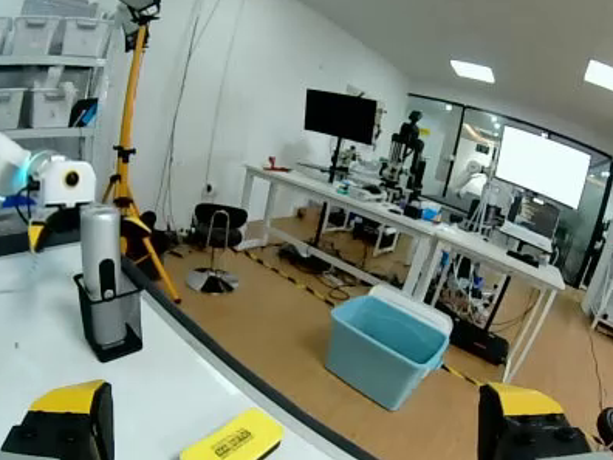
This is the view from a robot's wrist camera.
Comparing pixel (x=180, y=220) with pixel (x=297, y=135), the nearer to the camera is pixel (x=180, y=220).
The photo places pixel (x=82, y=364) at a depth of 32 cm.
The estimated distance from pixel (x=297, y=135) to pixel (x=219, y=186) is 123 cm.
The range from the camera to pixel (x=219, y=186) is 309 cm.
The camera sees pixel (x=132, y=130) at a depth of 221 cm.
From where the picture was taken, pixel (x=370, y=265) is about 318 cm away.
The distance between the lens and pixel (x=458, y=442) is 115 cm.
